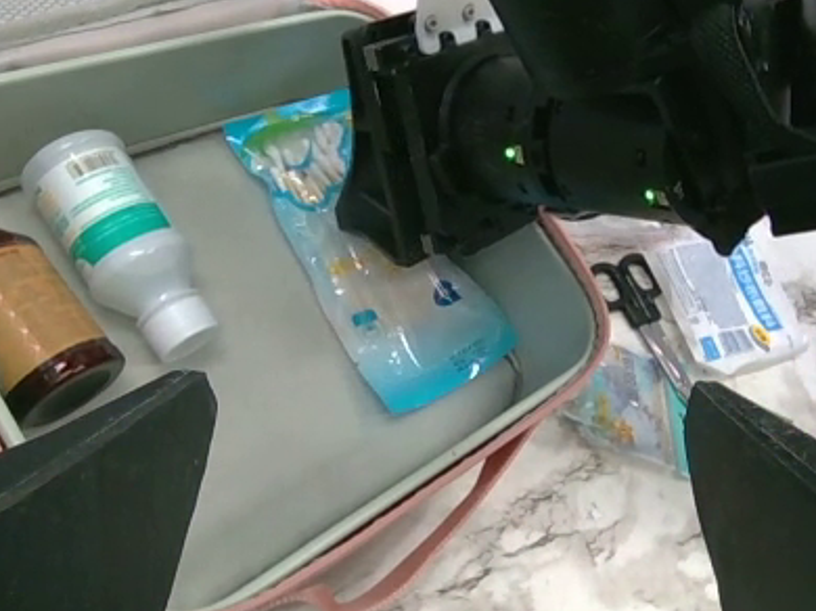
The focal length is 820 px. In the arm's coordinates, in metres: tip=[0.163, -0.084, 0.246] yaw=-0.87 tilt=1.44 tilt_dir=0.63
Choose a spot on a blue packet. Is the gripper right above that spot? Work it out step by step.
Blue packet: at (419, 327)
Spot straight below the gripper: (244, 581)
Offset right in the picture ≈ 0.082 m
Offset up in the picture ≈ 0.145 m
Picture right, in the arm's axes = (cos(yaw), sin(yaw)) = (cos(-0.87), sin(-0.87)) = (0.645, -0.764)
Picture up, in the arm's axes = (-sin(yaw), cos(yaw)) = (0.764, 0.645)
Move = offset right × picture right + offset up × picture up = 0.082 × (0.645, -0.764) + 0.145 × (0.764, 0.645) = (0.164, 0.031) m
Goal = tip + move = (0.163, -0.084) + (0.164, 0.031) = (0.327, -0.053) m
Length of the move = √(0.164² + 0.031²) = 0.167 m
Lined up (within 0.02 m)? 0.167 ≥ 0.02, so no
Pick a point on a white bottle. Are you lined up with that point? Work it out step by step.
White bottle: at (80, 180)
Spot straight below the gripper: (244, 581)
Offset right in the picture ≈ -0.085 m
Offset up in the picture ≈ 0.157 m
Picture right, in the arm's axes = (cos(yaw), sin(yaw)) = (cos(-0.87), sin(-0.87)) = (0.645, -0.764)
Picture up, in the arm's axes = (-sin(yaw), cos(yaw)) = (0.764, 0.645)
Move = offset right × picture right + offset up × picture up = -0.085 × (0.645, -0.764) + 0.157 × (0.764, 0.645) = (0.065, 0.166) m
Goal = tip + move = (0.163, -0.084) + (0.065, 0.166) = (0.228, 0.082) m
Length of the move = √(0.065² + 0.166²) = 0.178 m
Lined up (within 0.02 m)? 0.178 ≥ 0.02, so no
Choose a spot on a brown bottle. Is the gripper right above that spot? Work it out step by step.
Brown bottle: at (47, 354)
Spot straight below the gripper: (244, 581)
Offset right in the picture ≈ -0.078 m
Offset up in the picture ≈ 0.079 m
Picture right, in the arm's axes = (cos(yaw), sin(yaw)) = (cos(-0.87), sin(-0.87)) = (0.645, -0.764)
Picture up, in the arm's axes = (-sin(yaw), cos(yaw)) = (0.764, 0.645)
Move = offset right × picture right + offset up × picture up = -0.078 × (0.645, -0.764) + 0.079 × (0.764, 0.645) = (0.010, 0.111) m
Goal = tip + move = (0.163, -0.084) + (0.010, 0.111) = (0.173, 0.027) m
Length of the move = √(0.010² + 0.111²) = 0.111 m
Lined up (within 0.02 m)? 0.111 ≥ 0.02, so no
